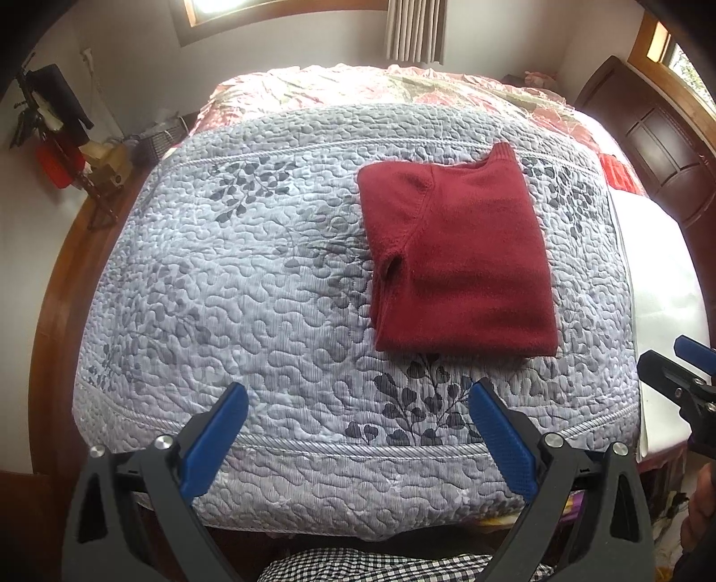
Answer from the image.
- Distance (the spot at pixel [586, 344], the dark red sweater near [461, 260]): 24.1 centimeters
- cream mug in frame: no
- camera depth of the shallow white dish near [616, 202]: not in frame
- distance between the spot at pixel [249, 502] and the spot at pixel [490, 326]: 35.4 centimeters
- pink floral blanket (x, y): [380, 87]
